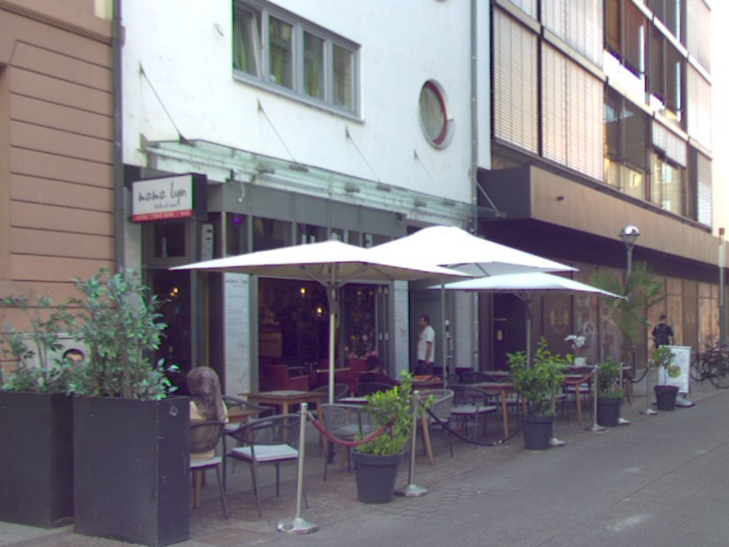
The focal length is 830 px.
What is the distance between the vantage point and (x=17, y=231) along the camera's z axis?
9.16 meters

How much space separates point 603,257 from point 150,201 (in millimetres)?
15989

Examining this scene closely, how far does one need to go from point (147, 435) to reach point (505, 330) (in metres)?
13.8

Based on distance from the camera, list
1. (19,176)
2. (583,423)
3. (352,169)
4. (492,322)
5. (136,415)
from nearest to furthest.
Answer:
(136,415)
(19,176)
(583,423)
(352,169)
(492,322)

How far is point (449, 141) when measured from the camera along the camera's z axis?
1646 cm

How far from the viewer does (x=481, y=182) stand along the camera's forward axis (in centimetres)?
1702

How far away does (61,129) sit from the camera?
9.66m

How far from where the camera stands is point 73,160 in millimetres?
9706

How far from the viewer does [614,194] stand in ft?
79.5

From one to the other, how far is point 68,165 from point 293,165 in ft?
9.72

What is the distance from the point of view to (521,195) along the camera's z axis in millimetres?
16644

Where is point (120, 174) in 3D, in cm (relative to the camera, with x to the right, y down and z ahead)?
(-274, -109, 1006)

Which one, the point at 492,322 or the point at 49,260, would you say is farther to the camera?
the point at 492,322

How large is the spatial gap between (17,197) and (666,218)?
79.5 ft

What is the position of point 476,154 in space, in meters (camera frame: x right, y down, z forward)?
(2.33, -2.37, 17.10)

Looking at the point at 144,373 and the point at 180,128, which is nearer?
the point at 144,373

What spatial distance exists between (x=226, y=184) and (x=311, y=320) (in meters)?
7.47

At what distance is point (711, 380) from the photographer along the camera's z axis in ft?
62.7

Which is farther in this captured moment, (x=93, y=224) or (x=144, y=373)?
(x=93, y=224)

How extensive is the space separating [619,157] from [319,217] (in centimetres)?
1400

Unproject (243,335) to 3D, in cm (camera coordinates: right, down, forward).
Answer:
(-161, 84, 1174)

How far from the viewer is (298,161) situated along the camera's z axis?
12725 mm

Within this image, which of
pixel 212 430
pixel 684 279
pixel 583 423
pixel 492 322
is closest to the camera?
pixel 212 430
